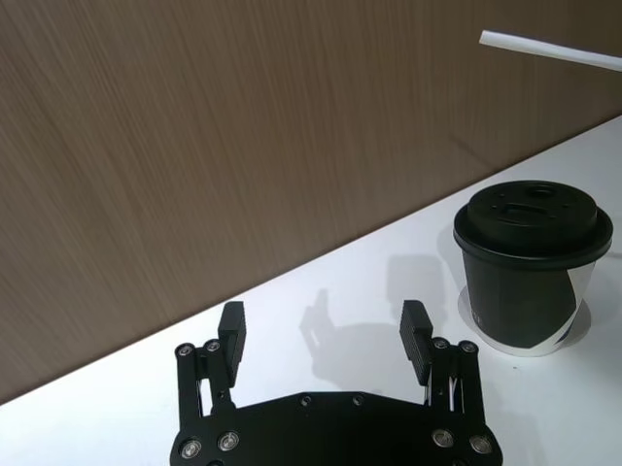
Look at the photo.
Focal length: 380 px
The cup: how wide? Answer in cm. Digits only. 8.7
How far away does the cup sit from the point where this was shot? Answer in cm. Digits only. 21.6
